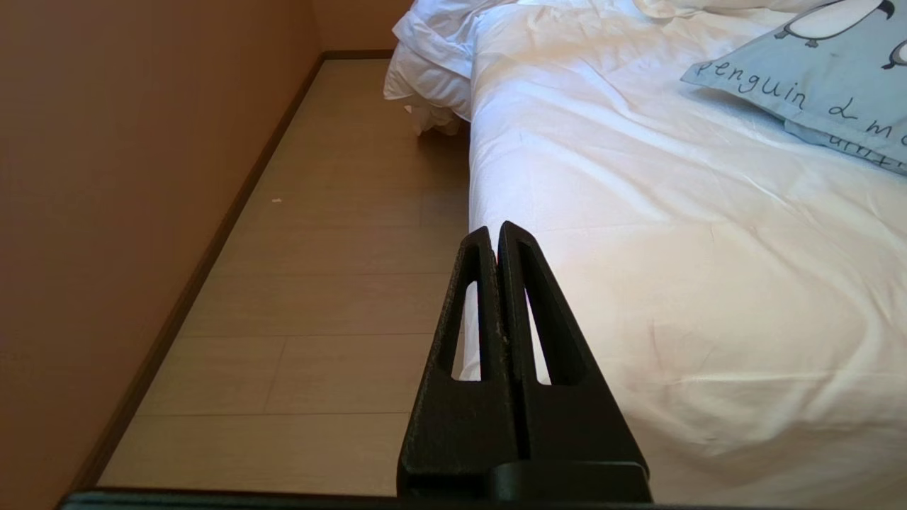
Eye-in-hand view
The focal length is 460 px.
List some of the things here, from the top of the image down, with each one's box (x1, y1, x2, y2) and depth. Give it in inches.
- blue penguin pillow: [682, 0, 907, 174], 19.9 in
- white bed: [470, 0, 907, 509], 14.9 in

